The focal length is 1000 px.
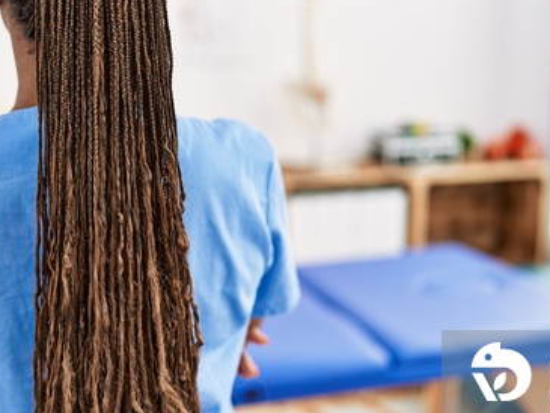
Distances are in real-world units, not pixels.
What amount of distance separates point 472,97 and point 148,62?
2.61m

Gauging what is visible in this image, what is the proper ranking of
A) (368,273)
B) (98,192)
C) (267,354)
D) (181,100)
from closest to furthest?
(98,192)
(267,354)
(368,273)
(181,100)

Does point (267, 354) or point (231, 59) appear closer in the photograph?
point (267, 354)

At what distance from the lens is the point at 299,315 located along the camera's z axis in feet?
6.46

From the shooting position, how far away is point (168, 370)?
0.98 m

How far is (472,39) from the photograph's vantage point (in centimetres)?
332

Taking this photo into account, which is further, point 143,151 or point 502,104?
point 502,104

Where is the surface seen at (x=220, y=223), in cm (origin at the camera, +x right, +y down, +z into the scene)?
(-5, 2, 100)

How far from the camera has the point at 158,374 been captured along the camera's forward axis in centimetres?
97

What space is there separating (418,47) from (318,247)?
2.50 feet

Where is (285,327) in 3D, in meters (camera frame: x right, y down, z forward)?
(0.02, 0.23, 1.91)

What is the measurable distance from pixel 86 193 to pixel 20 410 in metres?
0.26

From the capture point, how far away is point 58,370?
925mm

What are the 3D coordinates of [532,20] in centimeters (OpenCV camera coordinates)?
(83, -60, 324)

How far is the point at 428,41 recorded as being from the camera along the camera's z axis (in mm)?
3258

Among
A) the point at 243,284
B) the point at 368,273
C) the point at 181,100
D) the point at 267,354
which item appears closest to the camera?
the point at 243,284

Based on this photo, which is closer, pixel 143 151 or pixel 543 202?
pixel 143 151

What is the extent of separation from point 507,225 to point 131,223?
8.37 ft

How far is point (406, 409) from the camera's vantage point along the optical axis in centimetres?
305

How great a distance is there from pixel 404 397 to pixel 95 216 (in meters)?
2.38

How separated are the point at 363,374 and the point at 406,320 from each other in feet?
0.62

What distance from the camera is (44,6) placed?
2.82 ft

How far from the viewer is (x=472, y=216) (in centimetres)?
328
